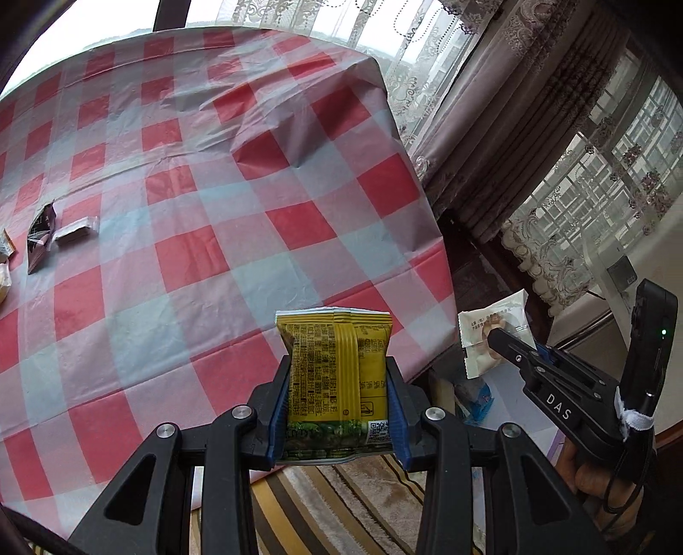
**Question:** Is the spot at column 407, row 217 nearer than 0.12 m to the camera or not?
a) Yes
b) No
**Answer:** b)

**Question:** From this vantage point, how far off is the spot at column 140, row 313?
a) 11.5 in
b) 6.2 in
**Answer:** b)

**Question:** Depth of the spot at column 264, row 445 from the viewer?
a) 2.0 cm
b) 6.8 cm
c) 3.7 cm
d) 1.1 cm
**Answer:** b)

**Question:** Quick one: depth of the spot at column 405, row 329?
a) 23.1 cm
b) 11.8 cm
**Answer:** a)

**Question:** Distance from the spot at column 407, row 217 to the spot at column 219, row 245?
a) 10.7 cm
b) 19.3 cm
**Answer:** b)

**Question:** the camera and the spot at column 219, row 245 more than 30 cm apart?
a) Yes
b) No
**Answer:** b)

